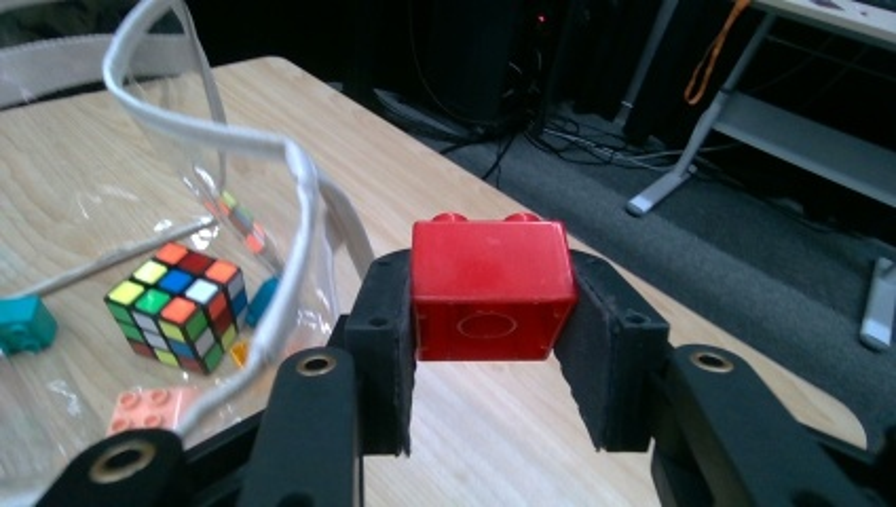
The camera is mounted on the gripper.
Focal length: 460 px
If the red brick near <489, 288> were picked up and set down at the colour cube near <178, 305>, which way would it have moved across the image: left or right?
left
In comparison to the colour cube near <178, 305>, how is the red brick near <489, 288> placed relative to the camera: farther or closer?
closer
Is the red brick near <489, 288> too wide to be grasped by fingers that can open only to 1.6 inches? Answer yes or no.
no
